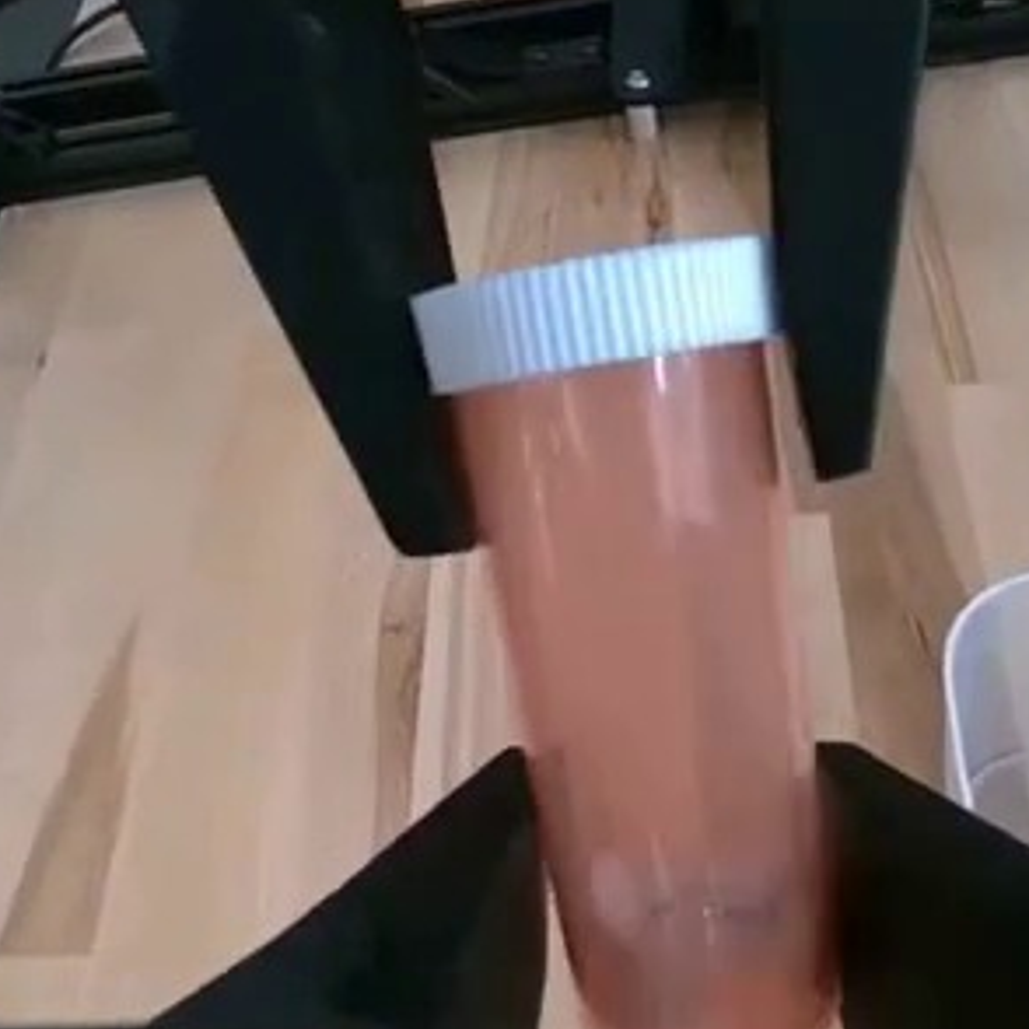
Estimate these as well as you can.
the white cap seen at [659, 299] actual length	2.5 centimeters.
